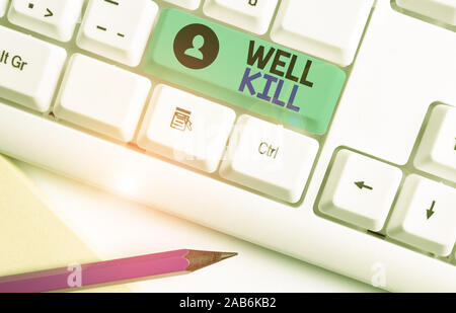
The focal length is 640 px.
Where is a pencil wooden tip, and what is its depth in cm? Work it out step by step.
Location: (206, 258)
Edge pixels: (188, 261), (236, 253)
Apparent size = √((236 − 188)² + (261 − 253)²) = 49 px
Physical size ≈ 1.4 cm
Depth = focal length × physical size ÷ apparent size = 640 × 1.4 ÷ 49 = 18.3 cm
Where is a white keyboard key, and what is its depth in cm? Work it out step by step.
Location: (186, 128)
Edge pixels: (146, 113), (225, 143)
Apparent size = √((225 − 146)² + (143 − 113)²) = 85 px
Physical size ≈ 2.2 cm
Depth = focal length × physical size ÷ apparent size = 640 × 2.2 ÷ 85 = 16.6 cm
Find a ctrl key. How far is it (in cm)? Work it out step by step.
Location: (269, 158)
Edge pixels: (229, 144), (309, 173)
Apparent size = √((309 − 229)² + (173 − 144)²) = 85 px
Physical size ≈ 2.3 cm
Depth = focal length × physical size ÷ apparent size = 640 × 2.3 ÷ 85 = 17.3 cm
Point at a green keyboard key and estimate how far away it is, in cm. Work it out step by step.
Location: (245, 70)
Edge pixels: (152, 37), (334, 102)
Apparent size = √((334 − 152)² + (102 − 37)²) = 193 px
Physical size ≈ 5.2 cm
Depth = focal length × physical size ÷ apparent size = 640 × 5.2 ÷ 193 = 17.2 cm
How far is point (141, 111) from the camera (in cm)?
17.2
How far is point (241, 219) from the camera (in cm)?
17.9
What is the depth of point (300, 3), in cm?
17.1
